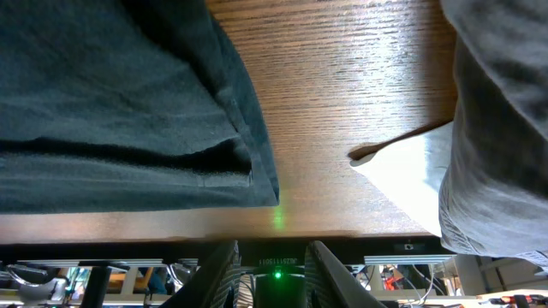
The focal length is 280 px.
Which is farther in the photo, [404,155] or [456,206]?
[404,155]

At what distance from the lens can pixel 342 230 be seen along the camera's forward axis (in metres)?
0.293

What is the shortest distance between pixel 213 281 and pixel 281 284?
273 millimetres

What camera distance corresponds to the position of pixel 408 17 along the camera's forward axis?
0.279 ft

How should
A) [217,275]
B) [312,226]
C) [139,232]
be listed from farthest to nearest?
[139,232]
[312,226]
[217,275]

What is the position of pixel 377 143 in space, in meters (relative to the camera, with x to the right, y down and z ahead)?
(0.056, -0.005, 0.147)

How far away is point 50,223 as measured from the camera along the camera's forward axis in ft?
0.924

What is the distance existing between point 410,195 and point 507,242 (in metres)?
0.092

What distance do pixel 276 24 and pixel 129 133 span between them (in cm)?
8.0

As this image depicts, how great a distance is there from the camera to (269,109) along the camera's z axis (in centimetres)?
12.4

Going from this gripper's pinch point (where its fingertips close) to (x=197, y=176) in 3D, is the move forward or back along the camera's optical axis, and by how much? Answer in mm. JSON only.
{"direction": "forward", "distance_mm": 54}

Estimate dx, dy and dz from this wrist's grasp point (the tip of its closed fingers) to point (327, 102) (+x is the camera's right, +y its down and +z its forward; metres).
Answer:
(0.024, -0.057, 0.024)

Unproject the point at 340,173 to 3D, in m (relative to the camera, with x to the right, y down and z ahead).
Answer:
(0.044, 0.013, 0.177)

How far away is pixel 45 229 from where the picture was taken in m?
0.301

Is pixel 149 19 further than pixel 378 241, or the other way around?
pixel 378 241

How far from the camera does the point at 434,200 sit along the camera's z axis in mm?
211

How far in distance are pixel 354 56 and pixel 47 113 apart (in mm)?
120

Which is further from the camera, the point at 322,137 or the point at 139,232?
the point at 139,232

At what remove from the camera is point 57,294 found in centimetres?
145.9

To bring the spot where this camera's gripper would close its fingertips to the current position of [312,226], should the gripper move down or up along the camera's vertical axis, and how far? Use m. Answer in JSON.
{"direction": "down", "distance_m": 0.038}

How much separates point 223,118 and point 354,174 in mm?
100

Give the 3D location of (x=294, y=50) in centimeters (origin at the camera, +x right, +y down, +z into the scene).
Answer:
(0.8, -3.6, 9.6)

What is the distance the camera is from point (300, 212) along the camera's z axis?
0.242 meters

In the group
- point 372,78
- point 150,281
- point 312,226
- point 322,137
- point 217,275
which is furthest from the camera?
point 150,281

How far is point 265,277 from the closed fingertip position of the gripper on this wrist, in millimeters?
253

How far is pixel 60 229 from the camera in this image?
30.1cm

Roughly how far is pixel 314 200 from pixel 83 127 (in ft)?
0.522
